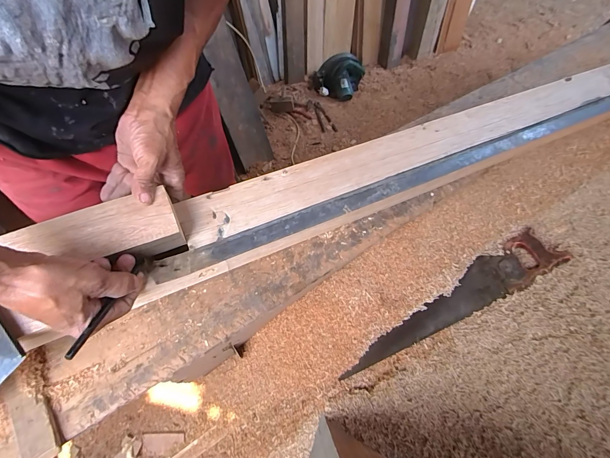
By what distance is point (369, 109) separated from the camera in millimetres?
1506

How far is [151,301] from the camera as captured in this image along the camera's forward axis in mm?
420

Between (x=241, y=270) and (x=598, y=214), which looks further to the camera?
(x=598, y=214)

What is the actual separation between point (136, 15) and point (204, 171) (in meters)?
0.443

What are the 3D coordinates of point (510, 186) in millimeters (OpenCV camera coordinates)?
(486, -101, 715)

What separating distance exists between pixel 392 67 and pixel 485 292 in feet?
5.096

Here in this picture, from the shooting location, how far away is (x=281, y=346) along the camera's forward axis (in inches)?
27.90

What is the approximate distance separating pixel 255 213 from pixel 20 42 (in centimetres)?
28.3

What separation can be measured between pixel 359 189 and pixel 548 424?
0.452m

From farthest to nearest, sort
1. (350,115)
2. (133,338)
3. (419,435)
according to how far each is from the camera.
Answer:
(350,115)
(419,435)
(133,338)

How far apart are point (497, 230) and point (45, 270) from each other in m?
0.832

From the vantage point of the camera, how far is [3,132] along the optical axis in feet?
1.314

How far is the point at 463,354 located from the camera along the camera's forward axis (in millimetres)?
585

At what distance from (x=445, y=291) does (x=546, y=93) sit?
462 mm

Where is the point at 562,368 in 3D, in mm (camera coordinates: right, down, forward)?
(418, 226, 490)

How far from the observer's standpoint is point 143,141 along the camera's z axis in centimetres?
36.0

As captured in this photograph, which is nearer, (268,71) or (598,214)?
(598,214)

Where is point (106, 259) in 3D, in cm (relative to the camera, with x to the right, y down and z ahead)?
(-22.8, 3.5, 34.8)

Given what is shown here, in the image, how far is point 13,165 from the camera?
1.417 ft

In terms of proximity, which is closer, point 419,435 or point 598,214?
point 419,435

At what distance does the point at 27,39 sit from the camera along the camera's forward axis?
8.47 inches

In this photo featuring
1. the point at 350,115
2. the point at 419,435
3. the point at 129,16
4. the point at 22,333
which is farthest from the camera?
the point at 350,115

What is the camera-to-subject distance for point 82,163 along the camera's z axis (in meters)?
0.478
